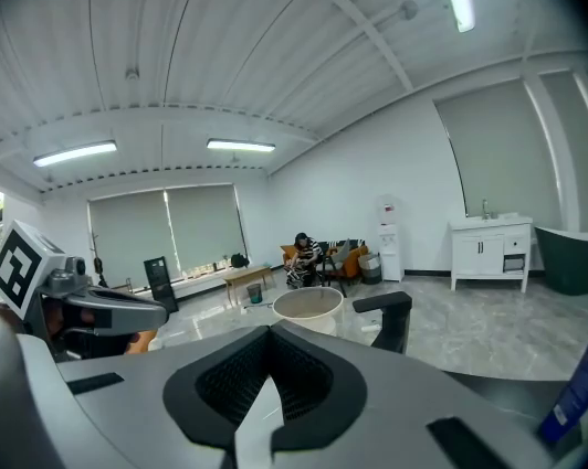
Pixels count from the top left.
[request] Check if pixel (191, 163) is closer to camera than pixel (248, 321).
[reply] No.
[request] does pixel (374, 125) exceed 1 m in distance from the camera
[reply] Yes.
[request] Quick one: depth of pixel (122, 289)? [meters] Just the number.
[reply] 2.12
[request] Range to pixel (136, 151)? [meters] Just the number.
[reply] 1.81
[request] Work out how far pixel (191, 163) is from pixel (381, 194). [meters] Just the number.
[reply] 3.57
